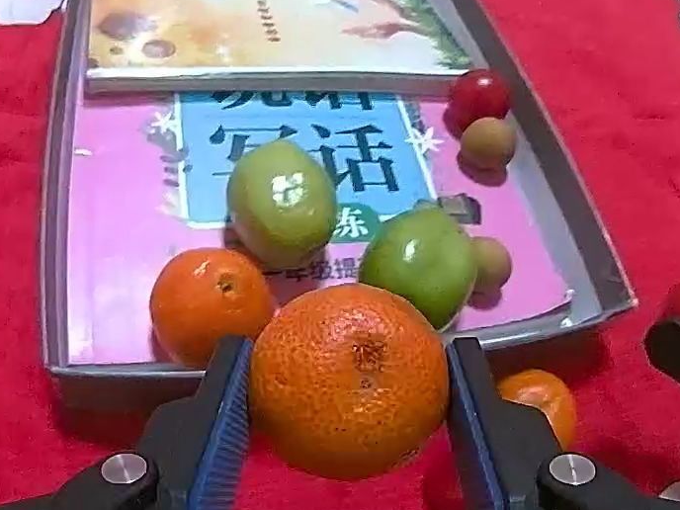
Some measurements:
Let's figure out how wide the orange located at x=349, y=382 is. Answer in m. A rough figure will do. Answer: Approx. 0.04 m.
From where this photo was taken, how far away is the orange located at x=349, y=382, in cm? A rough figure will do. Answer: Approx. 10 cm.
